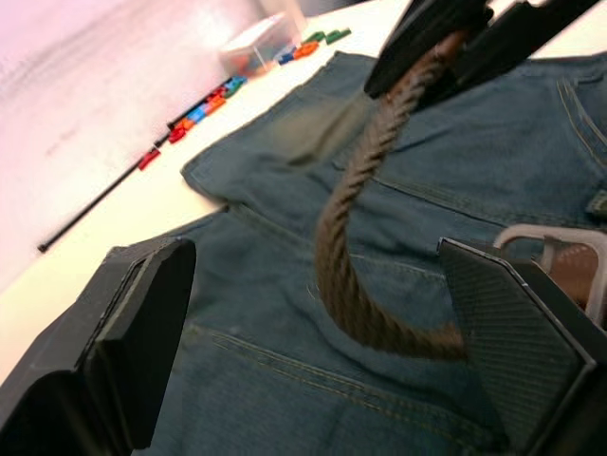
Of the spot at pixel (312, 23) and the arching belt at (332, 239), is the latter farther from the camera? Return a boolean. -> false
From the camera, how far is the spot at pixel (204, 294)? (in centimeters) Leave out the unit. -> 30.4
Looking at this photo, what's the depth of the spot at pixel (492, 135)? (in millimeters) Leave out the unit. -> 284
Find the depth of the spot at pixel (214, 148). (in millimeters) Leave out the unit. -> 505
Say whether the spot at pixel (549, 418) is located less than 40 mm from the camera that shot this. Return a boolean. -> false
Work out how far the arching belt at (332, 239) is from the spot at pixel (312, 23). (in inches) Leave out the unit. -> 30.2
